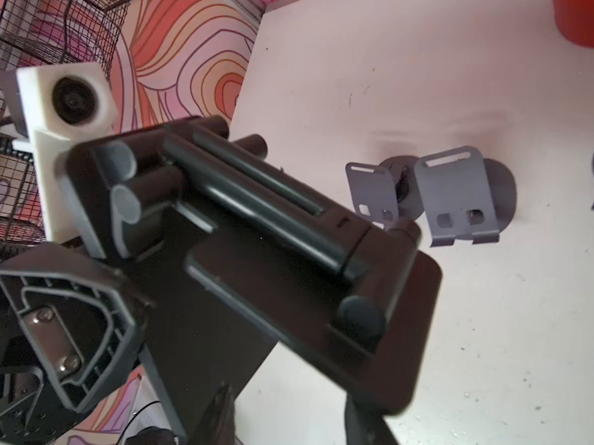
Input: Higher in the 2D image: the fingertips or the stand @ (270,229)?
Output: The stand @ (270,229) is higher in the 2D image.
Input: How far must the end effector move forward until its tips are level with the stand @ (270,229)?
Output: Still 1.2 inches.
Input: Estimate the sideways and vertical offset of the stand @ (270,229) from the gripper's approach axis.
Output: It's 0.3 inches left and 1.3 inches up in the gripper's frame.
